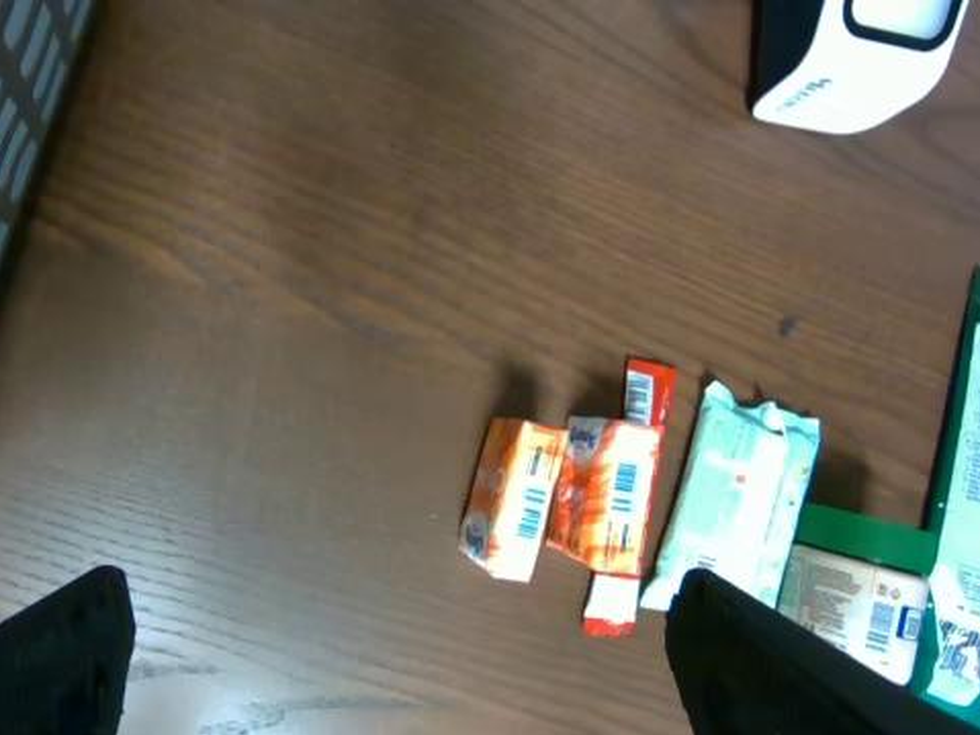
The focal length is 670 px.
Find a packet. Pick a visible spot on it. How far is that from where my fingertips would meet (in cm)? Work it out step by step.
Where the fingertips would meet: at (388, 605), depth: about 9.5 cm
Packet: at (506, 512), depth: about 31.2 cm
Forward = object depth - fingertip depth = 31.2 - 9.5 = 21.7 cm
Right of the fingertips: about 5.3 cm
Down from the fingertips: about 3.3 cm
Total distance = sqrt(forward^2 + right^2 + down^2) = sqrt(21.7^2 + 5.3^2 + 3.3^2) = 22.6 cm
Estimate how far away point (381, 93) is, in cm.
35.8
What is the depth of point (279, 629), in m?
0.339
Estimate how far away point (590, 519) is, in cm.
32.9
